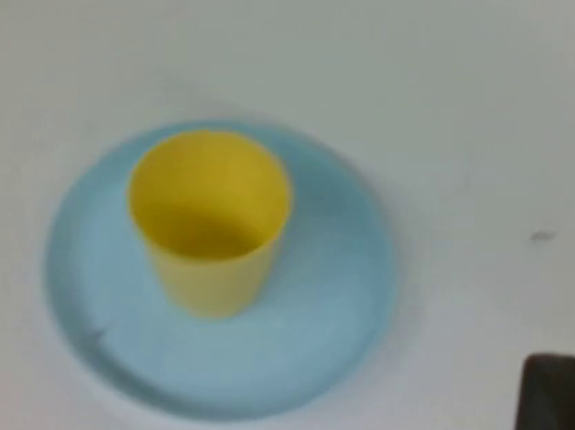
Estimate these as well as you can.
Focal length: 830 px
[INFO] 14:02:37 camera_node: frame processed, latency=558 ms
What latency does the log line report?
558 ms
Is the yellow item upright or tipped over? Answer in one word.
Upright
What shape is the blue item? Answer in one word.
Round
If you stretched a string from the plate at [331, 306] straight to the surface at [99, 160], how long would it be?
6.2 inches
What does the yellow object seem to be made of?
It seems to be made of plastic.
